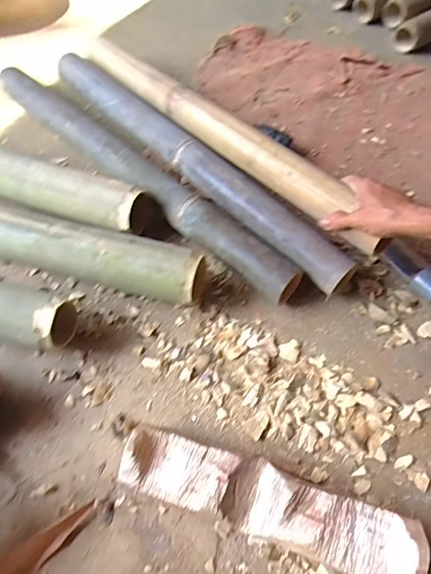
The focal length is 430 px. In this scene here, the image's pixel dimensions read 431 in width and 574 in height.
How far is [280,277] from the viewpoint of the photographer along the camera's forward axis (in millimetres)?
564

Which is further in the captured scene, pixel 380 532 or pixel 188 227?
pixel 188 227

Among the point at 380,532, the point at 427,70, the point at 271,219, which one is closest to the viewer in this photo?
the point at 380,532

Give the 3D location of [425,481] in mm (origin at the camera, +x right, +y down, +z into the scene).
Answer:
(236, 218, 488)

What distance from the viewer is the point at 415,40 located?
845 millimetres

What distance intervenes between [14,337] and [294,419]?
34.9cm

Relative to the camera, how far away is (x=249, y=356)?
56.3 centimetres

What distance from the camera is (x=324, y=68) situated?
845 millimetres

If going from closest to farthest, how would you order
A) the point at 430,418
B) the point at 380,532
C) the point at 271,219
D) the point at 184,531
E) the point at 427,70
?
the point at 380,532
the point at 184,531
the point at 430,418
the point at 271,219
the point at 427,70

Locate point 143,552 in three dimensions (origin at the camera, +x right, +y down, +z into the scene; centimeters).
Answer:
(-7.6, 28.1, 46.0)

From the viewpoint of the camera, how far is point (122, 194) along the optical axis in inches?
23.41

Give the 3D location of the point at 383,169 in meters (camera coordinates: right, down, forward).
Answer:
(0.271, -0.189, 0.703)

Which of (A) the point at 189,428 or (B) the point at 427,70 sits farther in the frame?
(B) the point at 427,70

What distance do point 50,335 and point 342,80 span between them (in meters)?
0.698

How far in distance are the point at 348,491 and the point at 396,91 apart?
2.253 ft

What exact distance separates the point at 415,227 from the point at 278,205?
0.663 ft

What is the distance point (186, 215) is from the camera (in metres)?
0.613

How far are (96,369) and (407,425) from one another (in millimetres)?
387

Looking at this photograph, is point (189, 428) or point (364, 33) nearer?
point (189, 428)

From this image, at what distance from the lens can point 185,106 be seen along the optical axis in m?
0.679

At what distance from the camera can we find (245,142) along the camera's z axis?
62.2cm

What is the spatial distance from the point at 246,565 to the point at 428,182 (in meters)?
0.600

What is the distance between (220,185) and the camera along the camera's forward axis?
0.640 m
